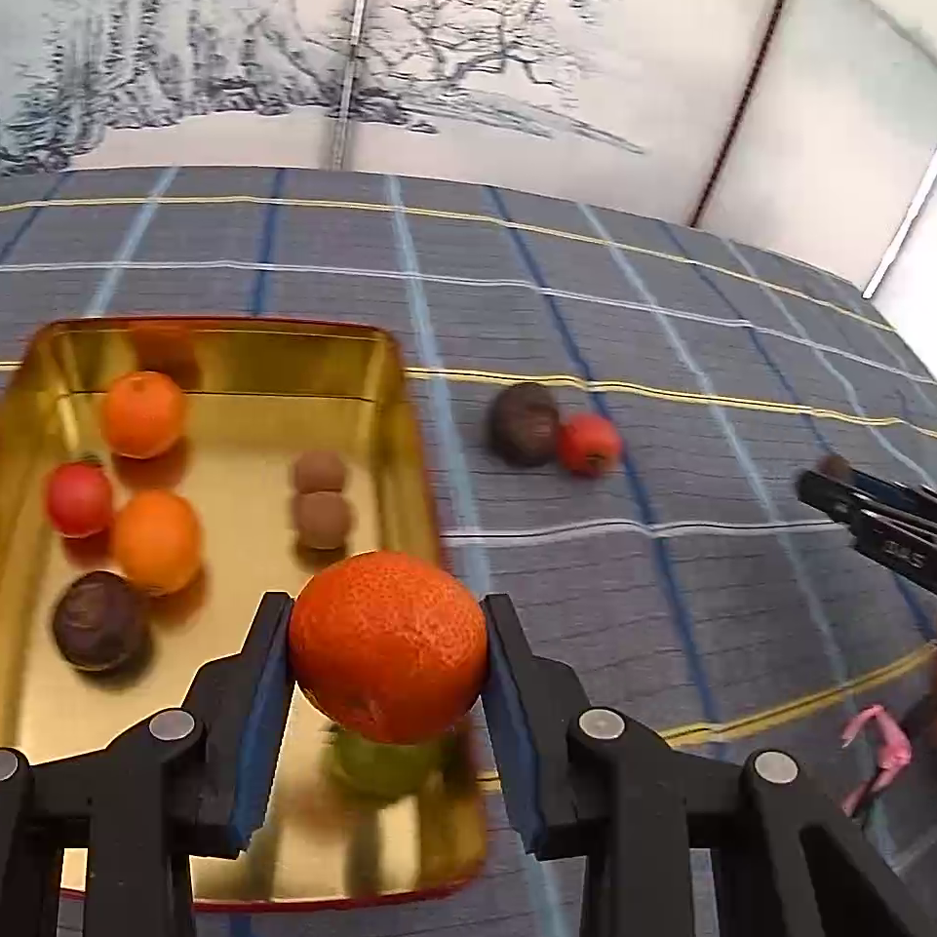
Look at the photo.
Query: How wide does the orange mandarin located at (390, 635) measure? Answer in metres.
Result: 0.034 metres.
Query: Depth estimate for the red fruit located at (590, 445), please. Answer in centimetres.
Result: 28.8 centimetres.
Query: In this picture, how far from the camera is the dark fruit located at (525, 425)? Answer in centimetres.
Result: 28.9 centimetres.
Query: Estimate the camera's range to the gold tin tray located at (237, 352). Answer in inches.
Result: 11.1 inches.
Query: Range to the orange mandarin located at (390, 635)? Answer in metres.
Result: 0.094 metres.
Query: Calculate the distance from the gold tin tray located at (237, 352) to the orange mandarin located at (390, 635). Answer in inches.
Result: 8.5 inches.
